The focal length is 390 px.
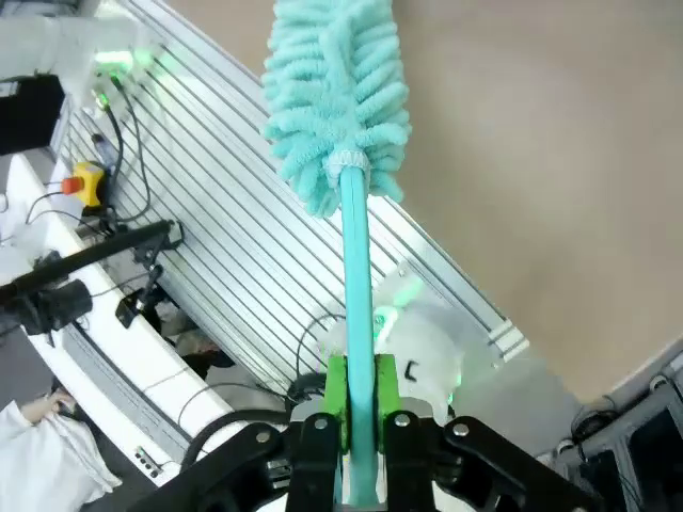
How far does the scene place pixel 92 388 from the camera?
0.83m

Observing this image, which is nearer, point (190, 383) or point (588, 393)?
point (588, 393)

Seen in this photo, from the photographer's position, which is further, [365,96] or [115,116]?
[115,116]

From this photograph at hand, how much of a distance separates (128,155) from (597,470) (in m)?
1.92

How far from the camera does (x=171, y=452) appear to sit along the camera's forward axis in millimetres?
770

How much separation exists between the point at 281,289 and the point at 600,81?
557 mm

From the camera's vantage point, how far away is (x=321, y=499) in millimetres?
75

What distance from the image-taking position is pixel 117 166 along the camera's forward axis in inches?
26.49

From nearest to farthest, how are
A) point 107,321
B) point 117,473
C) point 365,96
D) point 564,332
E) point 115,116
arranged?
point 365,96, point 564,332, point 115,116, point 107,321, point 117,473

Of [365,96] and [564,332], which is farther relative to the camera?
[564,332]

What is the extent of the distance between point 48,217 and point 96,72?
341 millimetres

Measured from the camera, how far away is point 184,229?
2.241ft

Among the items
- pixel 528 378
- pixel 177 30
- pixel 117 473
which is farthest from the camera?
pixel 528 378

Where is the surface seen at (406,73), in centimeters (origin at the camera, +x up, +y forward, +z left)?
(19.2, 35.1, -6.7)

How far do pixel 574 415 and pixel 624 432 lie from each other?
0.909ft

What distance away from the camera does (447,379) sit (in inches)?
18.65

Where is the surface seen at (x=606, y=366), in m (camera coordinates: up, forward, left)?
(-0.124, 0.377, -0.325)

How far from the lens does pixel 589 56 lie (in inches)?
11.02

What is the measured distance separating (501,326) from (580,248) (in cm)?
22.6

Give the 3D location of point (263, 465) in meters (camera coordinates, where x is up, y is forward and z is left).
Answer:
(-0.055, 0.094, 0.021)

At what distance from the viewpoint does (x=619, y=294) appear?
1.140ft

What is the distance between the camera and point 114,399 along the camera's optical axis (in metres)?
0.78

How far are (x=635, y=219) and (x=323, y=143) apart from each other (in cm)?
36.0
